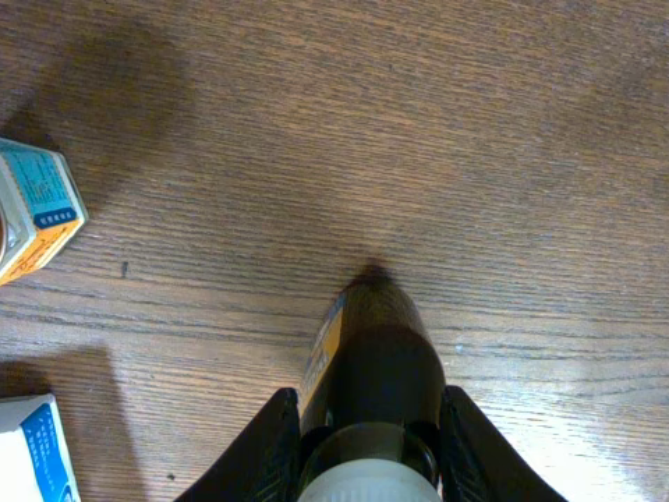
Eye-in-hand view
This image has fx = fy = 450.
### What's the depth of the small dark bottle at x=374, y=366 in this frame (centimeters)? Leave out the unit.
9.4

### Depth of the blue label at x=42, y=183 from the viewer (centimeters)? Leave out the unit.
14.0

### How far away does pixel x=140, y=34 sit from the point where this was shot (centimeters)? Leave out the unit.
15.0

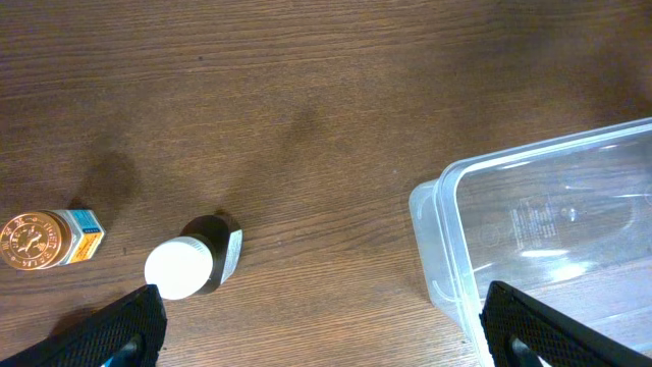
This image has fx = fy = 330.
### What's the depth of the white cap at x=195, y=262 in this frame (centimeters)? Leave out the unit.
16.7

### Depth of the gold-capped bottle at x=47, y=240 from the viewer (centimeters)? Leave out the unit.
21.7

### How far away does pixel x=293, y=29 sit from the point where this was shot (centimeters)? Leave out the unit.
29.8

